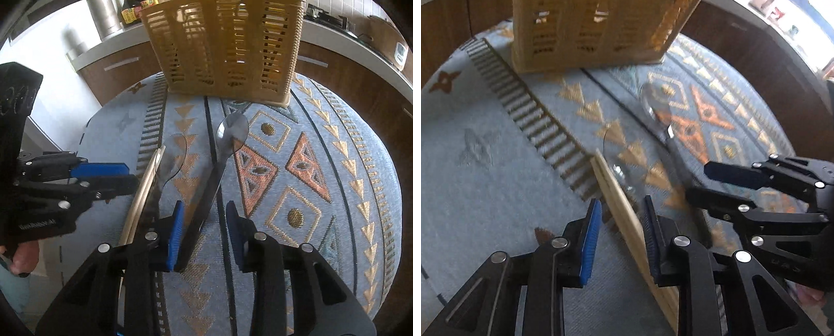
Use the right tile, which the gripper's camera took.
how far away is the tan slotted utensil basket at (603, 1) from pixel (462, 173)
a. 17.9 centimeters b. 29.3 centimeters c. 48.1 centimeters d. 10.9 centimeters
a
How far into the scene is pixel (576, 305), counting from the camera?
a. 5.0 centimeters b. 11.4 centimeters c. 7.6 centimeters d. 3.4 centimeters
b
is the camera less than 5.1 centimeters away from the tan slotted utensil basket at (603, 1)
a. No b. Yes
a
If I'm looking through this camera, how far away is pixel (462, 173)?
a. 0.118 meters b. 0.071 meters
a
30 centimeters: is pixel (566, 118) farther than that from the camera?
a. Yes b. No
b
